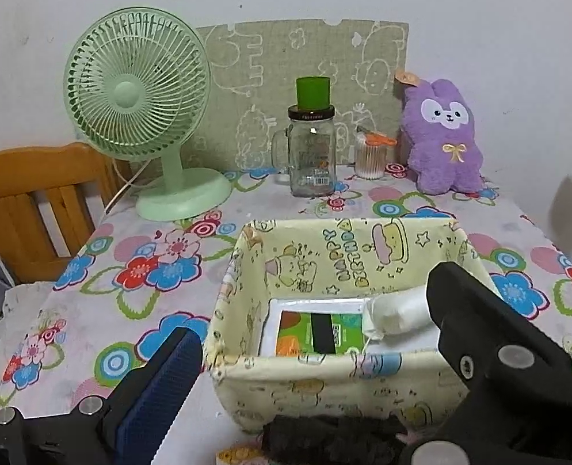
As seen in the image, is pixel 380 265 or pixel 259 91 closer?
pixel 380 265

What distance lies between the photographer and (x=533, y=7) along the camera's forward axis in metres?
0.477

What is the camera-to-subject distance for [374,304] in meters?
0.266

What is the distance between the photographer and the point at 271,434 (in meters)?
0.188

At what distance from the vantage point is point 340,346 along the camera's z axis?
0.887ft

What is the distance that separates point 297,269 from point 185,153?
1.476ft

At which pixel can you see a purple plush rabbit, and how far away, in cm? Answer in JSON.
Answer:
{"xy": [443, 138], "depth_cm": 52.4}

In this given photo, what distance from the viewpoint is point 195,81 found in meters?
0.417

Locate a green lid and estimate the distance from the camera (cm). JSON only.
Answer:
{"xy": [313, 94], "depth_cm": 49.0}

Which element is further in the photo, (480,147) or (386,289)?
(480,147)

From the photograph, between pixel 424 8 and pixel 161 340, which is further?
pixel 424 8

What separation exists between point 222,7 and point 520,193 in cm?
76.1

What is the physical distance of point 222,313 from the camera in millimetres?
225

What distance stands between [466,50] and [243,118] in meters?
0.451

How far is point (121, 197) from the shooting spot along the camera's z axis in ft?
2.059

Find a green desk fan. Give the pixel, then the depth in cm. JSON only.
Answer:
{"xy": [139, 103], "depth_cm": 40.0}

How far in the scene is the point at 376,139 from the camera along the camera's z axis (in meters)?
0.560

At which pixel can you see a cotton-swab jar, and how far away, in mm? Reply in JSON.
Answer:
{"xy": [372, 159], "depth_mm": 592}

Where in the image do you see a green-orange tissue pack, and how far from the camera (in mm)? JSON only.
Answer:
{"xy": [325, 333], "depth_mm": 283}

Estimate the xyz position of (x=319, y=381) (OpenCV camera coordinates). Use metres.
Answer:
(0.017, 0.086, 0.190)

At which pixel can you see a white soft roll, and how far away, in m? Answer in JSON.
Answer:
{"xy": [397, 310], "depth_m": 0.229}

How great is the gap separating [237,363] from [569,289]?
15.28 inches

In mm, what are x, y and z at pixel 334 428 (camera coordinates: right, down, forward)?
(24, 115, 183)
